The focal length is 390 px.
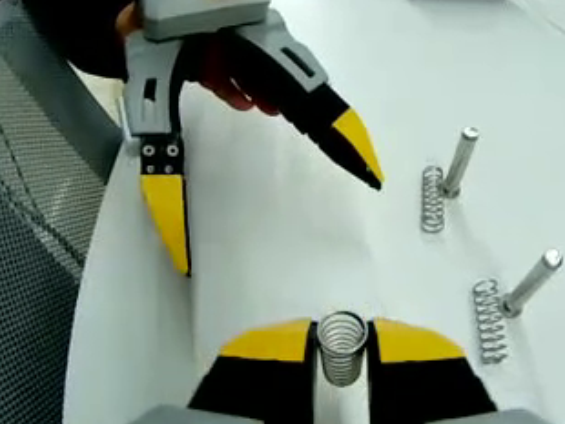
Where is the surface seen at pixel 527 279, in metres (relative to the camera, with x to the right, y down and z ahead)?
(0.130, 0.042, 0.177)

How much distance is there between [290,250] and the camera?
0.24 m

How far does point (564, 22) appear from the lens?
1.621 feet

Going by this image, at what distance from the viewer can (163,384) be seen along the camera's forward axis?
189mm

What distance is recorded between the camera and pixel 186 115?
331 millimetres

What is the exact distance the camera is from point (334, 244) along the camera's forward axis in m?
0.24

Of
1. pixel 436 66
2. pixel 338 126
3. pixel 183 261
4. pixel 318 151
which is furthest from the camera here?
pixel 436 66

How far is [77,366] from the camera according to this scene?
0.629ft

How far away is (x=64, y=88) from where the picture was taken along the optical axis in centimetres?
26.6

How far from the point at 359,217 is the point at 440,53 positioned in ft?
0.89

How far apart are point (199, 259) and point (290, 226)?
63 mm

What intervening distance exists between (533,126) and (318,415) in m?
0.32

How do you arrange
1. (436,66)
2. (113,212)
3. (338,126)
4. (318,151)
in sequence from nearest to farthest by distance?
(338,126) < (113,212) < (318,151) < (436,66)

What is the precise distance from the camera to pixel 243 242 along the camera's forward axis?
9.69 inches

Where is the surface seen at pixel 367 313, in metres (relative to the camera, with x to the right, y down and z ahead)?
(0.046, 0.060, 0.212)

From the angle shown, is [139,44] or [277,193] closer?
[139,44]

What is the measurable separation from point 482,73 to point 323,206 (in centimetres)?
26.8

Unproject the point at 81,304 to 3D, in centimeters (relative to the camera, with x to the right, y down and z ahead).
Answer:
(-12.9, 6.4, 21.8)

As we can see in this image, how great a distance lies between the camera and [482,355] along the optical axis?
188mm

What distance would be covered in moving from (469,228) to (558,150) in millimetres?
150

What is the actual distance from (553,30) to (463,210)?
481 millimetres

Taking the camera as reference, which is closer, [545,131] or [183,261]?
[183,261]

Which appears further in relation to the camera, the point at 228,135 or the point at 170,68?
the point at 228,135
